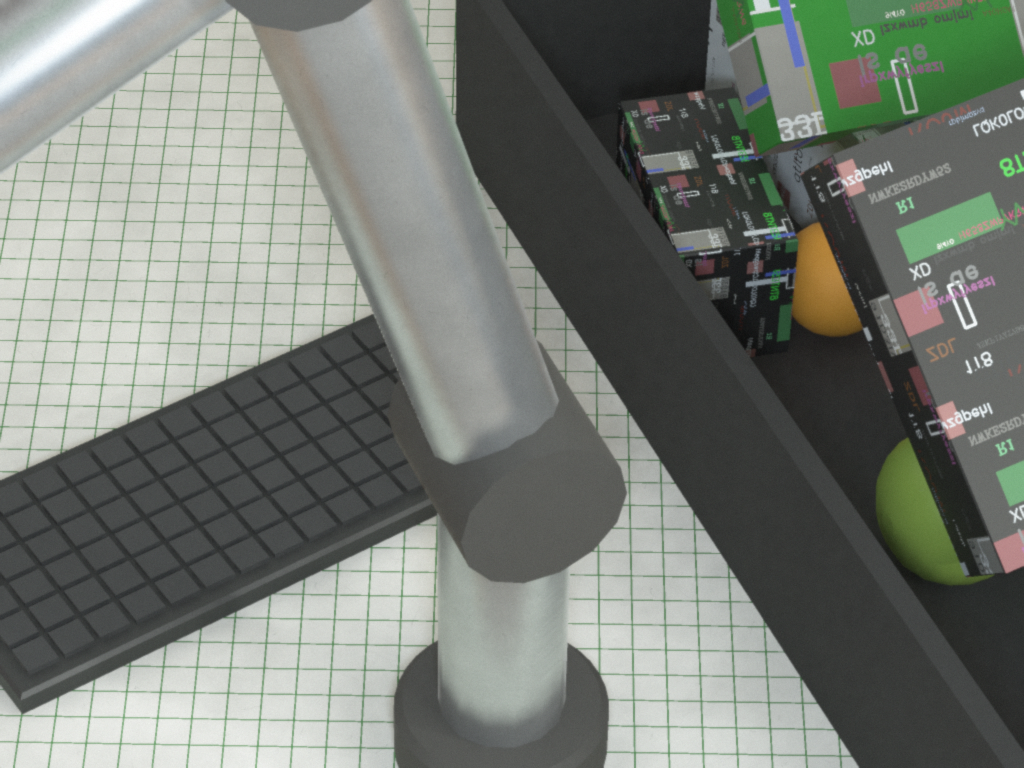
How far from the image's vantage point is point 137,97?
1.883 meters

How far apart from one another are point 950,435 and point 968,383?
0.082 ft

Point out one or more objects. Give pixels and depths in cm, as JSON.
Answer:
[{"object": "keyboard", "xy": [199, 512], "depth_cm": 163.1}]

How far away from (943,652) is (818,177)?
0.781ft

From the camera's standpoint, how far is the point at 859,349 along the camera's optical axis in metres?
1.740

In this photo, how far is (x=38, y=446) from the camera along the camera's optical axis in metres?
1.685

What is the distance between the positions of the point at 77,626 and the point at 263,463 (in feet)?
0.448

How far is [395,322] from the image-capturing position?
1.312 metres

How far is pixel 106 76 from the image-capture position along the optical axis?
1.158 m

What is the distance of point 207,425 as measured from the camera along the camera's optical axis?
1.677 meters

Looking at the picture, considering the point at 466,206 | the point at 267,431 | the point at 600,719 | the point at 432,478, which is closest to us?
the point at 466,206

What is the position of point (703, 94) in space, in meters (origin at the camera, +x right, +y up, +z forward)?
(0.100, 0.151, 1.764)

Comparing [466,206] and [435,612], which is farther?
[435,612]

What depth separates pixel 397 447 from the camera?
166.4 centimetres

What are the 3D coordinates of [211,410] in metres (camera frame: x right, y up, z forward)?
(-0.149, -0.013, 1.681)

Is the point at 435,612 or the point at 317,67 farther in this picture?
the point at 435,612

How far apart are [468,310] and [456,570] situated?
0.551 feet

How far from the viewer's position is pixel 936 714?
4.733ft
